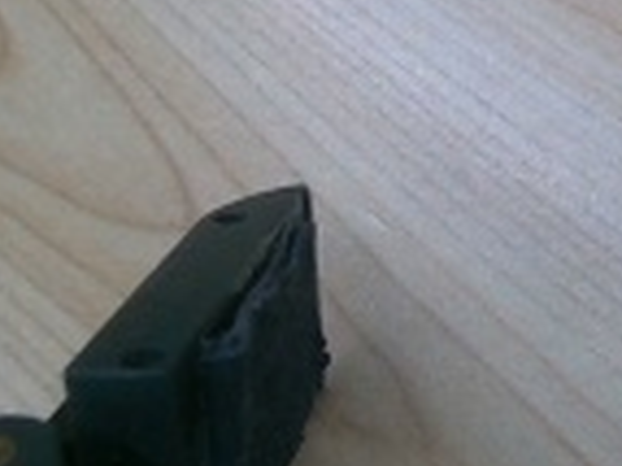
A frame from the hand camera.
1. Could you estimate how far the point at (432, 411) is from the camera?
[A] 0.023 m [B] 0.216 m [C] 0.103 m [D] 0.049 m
C
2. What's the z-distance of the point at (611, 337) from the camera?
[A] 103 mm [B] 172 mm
A
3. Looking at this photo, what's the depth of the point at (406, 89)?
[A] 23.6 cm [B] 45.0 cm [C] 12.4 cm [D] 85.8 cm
C
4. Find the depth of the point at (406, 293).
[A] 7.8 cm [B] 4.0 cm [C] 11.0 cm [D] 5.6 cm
C
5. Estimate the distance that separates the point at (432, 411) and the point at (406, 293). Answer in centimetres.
1.4 cm
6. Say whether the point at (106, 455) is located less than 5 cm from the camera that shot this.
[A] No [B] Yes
A
